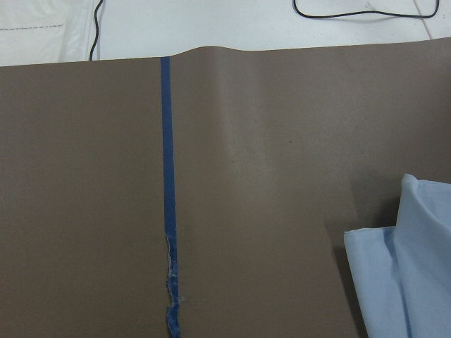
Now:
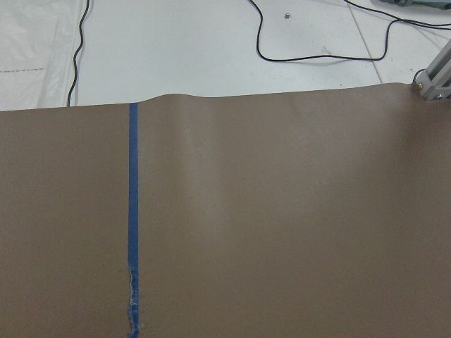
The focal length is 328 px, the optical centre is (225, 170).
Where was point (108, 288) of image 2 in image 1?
[144, 257]
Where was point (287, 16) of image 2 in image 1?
out of view
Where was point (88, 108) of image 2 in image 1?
[115, 61]
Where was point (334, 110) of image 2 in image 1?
[391, 66]
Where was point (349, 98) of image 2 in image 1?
[407, 53]
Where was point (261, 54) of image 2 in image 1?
[299, 10]
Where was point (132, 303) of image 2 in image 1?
[170, 274]
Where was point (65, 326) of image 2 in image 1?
[98, 297]
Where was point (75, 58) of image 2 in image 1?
[95, 14]
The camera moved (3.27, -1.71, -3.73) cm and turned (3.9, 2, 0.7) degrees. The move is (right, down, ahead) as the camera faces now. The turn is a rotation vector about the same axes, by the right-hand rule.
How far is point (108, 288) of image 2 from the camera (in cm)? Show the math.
Match in image 1: (144, 257)
Lens distortion: small
Corrected for the turn = (144, 257) rotated by (-3.9, -2, -0.7) degrees = (131, 283)
Parallax in x = 131 - 108 = 23 px
Pixels from centre = 131 - 225 = -94 px
Depth = (focal length × move right - pixels from centre × move ahead) / parallax = (328 × 3.27 - (-94) × (-3.73)) / 23 = (1072.56 - 350.62) / 23 = 721.94 / 23 = 31.4 cm
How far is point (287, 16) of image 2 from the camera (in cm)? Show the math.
Match in image 1: out of view, so can't triangulate
Depth by eye ≈ 64.9 cm
